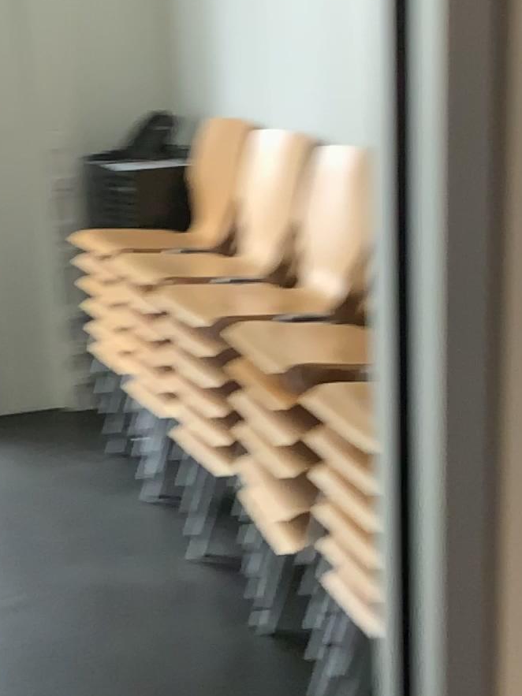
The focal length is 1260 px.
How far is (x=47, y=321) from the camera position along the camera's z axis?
2.37 meters

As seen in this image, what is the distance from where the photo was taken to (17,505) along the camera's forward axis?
7.68 feet

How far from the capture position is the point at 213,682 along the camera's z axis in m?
2.67

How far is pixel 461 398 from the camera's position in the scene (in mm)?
715

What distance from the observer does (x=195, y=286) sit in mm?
2296

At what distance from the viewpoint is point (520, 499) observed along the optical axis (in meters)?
0.75

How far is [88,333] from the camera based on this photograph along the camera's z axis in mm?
2357

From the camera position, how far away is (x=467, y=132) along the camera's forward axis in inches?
26.4

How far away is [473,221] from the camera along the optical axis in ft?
2.24
